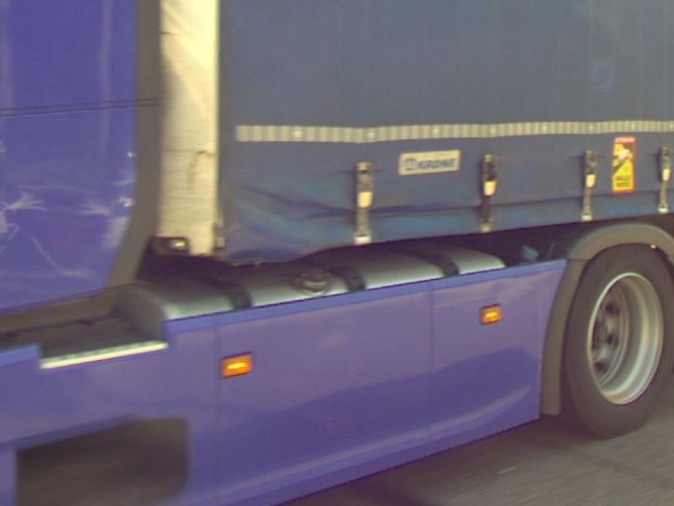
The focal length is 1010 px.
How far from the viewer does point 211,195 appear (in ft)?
10.4

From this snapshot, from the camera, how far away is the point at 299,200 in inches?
133

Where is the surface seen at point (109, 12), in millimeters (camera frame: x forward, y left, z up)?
(2918, 671, 681)

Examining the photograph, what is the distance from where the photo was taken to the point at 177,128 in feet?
10.3

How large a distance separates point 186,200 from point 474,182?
1242mm

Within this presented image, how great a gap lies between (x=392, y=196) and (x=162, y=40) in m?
1.04

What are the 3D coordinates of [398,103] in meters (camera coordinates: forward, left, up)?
(3.59, -0.22, 0.52)

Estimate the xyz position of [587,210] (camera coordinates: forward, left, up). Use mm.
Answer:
(4389, -1094, 179)

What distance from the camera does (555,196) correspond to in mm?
4241

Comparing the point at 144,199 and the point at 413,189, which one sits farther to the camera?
the point at 413,189

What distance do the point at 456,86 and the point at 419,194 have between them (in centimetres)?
42

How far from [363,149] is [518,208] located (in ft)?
2.90

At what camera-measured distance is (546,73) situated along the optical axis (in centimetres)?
408

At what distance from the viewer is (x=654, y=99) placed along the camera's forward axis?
15.1 feet

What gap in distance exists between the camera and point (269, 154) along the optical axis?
330cm

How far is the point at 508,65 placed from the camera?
3.93 metres

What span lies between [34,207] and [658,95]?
2993mm

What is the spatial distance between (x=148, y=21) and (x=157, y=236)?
188 cm

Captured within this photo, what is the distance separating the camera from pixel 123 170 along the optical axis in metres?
2.98
